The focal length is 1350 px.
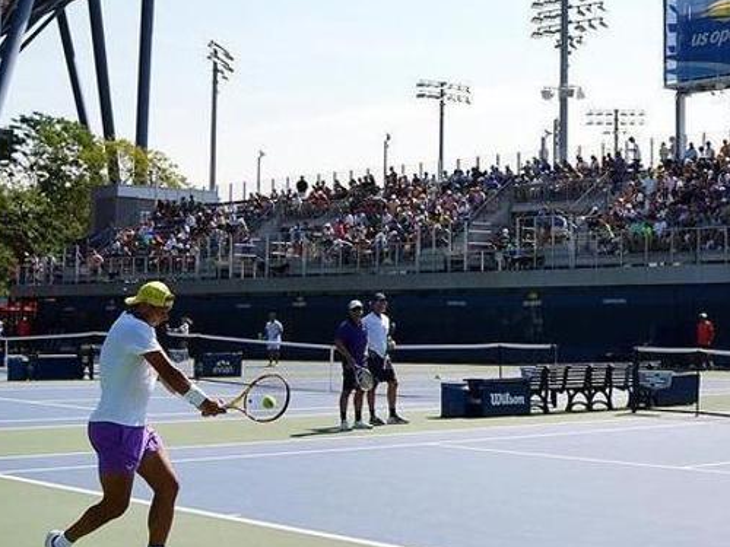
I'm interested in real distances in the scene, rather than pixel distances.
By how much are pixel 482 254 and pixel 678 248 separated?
24.2 ft

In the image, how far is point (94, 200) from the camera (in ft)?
236

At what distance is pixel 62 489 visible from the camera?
1260 centimetres

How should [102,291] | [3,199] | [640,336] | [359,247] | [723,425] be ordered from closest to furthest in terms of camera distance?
1. [723,425]
2. [640,336]
3. [359,247]
4. [102,291]
5. [3,199]

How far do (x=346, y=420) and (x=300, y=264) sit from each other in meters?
31.6

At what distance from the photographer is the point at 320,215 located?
58.4 meters

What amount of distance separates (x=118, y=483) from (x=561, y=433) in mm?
11695

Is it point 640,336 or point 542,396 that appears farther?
point 640,336

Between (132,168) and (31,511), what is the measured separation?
68.2 meters

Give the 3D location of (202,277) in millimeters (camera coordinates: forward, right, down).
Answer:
(54724, -6518, 178)

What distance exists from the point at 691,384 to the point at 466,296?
22.1m

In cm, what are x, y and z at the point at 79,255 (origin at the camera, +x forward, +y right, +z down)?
(6149, -1278, -78)

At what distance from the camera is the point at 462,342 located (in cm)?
4606

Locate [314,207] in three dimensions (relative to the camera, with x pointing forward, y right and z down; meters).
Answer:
(58.79, -2.17, -2.84)

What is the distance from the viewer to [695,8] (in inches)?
2185

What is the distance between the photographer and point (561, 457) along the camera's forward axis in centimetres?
1551

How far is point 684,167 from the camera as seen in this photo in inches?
1806

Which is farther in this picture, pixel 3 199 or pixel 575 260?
pixel 3 199

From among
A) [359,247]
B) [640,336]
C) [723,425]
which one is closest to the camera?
[723,425]

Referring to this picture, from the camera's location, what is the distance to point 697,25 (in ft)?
182

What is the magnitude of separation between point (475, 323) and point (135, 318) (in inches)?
1500

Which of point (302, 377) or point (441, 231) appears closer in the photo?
point (302, 377)

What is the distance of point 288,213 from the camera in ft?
197
